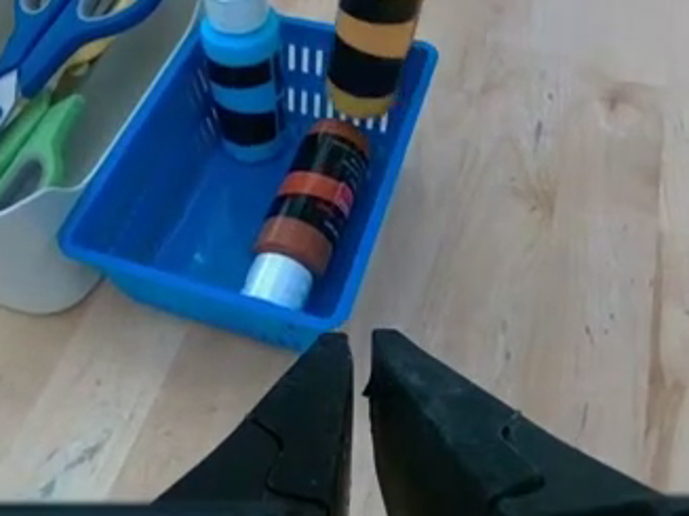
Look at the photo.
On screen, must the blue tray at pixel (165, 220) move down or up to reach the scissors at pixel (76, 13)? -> up
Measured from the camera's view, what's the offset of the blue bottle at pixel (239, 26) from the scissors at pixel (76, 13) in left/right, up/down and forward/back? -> 8.0 centimeters to the right, then 1.9 centimeters down, then 4.1 centimeters back
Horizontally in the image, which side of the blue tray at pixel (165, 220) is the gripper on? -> right
